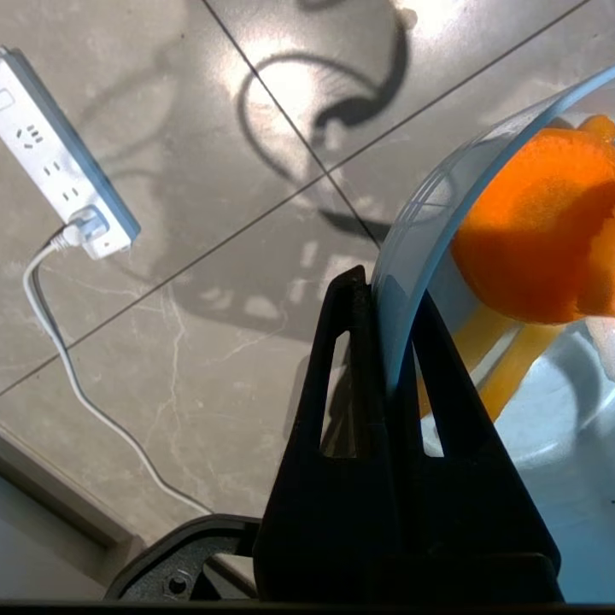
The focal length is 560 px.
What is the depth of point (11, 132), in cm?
55.0
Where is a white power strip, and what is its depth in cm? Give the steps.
Location: (6, 90)
Opposite edges: (28, 173), (78, 136)
Apparent span = √((78 − 28)² + (173 − 136)²) = 62 px
Real span ≈ 6.4 cm
Depth = focal length × real span ÷ apparent span = 560 × 6.4 ÷ 62 = 57.8 cm
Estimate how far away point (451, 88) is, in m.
0.551
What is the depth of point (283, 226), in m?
0.632
